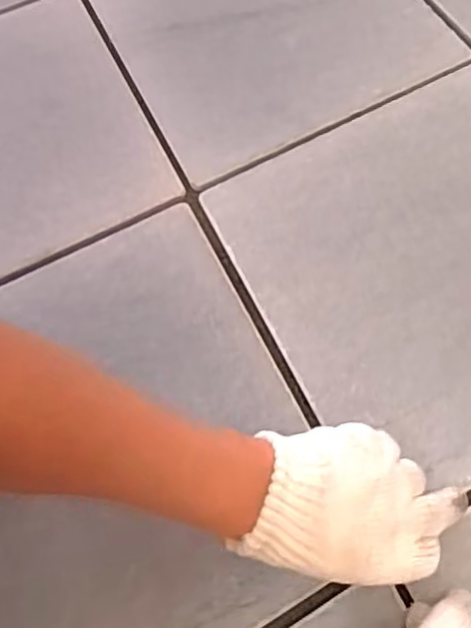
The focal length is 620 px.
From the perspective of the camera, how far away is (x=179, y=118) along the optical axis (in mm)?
566

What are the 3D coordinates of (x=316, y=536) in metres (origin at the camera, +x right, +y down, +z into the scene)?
(0.046, 0.118, 0.359)

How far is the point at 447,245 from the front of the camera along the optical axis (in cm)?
49.2

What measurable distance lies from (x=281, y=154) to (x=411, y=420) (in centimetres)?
24.9

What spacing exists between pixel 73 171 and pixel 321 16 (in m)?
0.293

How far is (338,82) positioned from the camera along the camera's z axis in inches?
22.37

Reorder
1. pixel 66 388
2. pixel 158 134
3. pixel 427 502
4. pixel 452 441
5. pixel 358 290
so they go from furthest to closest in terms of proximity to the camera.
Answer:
1. pixel 158 134
2. pixel 358 290
3. pixel 452 441
4. pixel 427 502
5. pixel 66 388

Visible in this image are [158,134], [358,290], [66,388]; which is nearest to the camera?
[66,388]

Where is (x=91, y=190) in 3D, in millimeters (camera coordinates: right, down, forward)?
(-125, -110, 547)

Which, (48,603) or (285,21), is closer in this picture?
(48,603)

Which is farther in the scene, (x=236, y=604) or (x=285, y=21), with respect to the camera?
(x=285, y=21)

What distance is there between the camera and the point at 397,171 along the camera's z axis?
51.7 centimetres

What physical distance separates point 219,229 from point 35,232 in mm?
154

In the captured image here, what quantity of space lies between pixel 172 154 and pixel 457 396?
31.4cm

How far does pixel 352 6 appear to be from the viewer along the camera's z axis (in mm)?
592

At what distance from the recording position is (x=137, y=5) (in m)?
0.622

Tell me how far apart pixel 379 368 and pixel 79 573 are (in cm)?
23.8

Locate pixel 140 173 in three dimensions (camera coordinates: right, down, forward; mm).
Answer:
(-83, -125, 546)

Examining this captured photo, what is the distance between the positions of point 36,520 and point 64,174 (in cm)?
28.0

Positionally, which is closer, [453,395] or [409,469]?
[409,469]

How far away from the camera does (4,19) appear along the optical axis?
2.133ft

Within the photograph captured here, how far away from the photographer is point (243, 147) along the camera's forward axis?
0.544 metres

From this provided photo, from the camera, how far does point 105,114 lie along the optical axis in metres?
0.587
